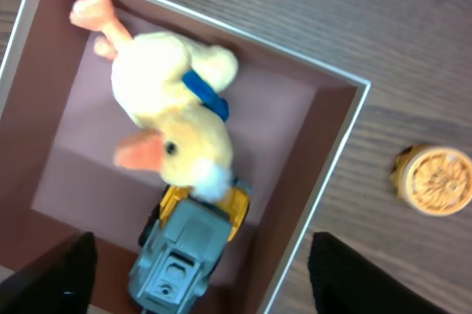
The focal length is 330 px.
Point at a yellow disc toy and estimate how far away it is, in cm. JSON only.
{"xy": [437, 173], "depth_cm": 23.7}
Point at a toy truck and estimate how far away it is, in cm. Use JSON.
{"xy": [192, 227], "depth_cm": 20.8}
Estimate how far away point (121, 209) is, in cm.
28.1
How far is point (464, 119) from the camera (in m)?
0.255
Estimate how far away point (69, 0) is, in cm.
21.8
